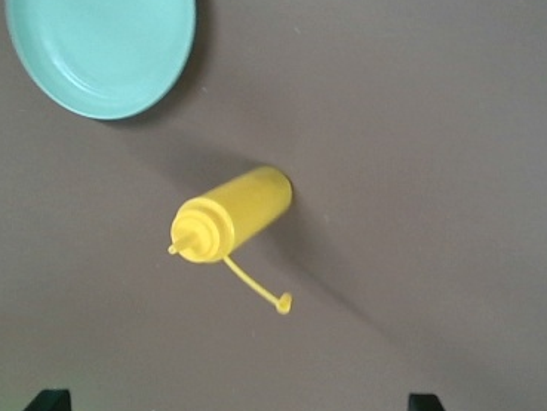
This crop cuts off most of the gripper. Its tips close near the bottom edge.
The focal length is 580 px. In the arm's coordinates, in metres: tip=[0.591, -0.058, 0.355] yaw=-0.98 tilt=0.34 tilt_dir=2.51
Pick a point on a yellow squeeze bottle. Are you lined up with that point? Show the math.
Yellow squeeze bottle: pixel (221, 220)
Going straight down, the gripper lands at: (397, 175)
Error right in the picture ≈ -0.104 m
Error up in the picture ≈ -0.012 m
Picture right, in the arm's axes = (cos(yaw), sin(yaw)) = (cos(-0.98), sin(-0.98)) = (0.557, -0.830)
Picture up, in the arm's axes = (-sin(yaw), cos(yaw)) = (0.830, 0.557)
Move = error right × picture right + error up × picture up = -0.104 × (0.557, -0.830) + (-0.012) × (0.830, 0.557) = (-0.068, 0.080) m
New position = tip + move = (0.591, -0.058) + (-0.068, 0.080) = (0.523, 0.022) m
Distance to move = √((-0.068)² + 0.080²) = 0.105 m
Lined up (within 0.02 m)? 0.105 ≥ 0.02, so no
